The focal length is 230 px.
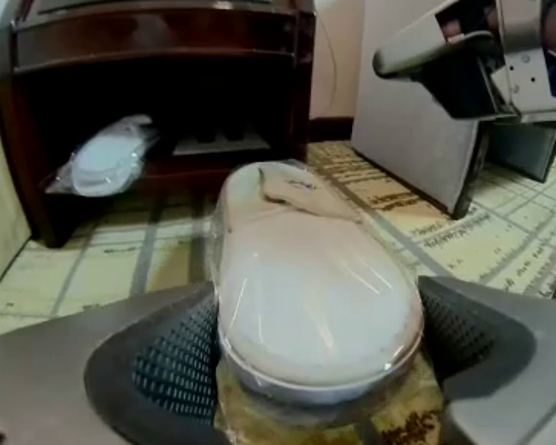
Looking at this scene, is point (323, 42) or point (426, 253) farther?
point (323, 42)

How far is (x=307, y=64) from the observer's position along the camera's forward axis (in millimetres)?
299

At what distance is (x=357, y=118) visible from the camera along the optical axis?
0.744m

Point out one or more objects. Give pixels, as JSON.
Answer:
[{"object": "pack", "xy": [311, 289]}]

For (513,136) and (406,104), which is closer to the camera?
(406,104)

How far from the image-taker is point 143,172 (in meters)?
0.356

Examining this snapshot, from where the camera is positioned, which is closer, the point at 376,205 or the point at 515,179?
the point at 376,205

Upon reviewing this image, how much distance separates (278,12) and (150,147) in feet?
1.078

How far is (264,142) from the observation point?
495mm

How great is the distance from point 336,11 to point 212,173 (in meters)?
0.842

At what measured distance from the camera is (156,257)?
0.373m

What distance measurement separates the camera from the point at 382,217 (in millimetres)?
457

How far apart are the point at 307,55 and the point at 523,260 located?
0.538 m

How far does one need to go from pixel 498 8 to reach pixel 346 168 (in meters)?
0.625

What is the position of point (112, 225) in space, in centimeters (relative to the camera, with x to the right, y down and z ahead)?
(-32.7, 2.0, 43.0)

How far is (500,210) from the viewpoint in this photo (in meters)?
0.436

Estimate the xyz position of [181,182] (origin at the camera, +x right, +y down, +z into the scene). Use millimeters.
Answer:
(-158, -59, 369)

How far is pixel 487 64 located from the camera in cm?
10.3
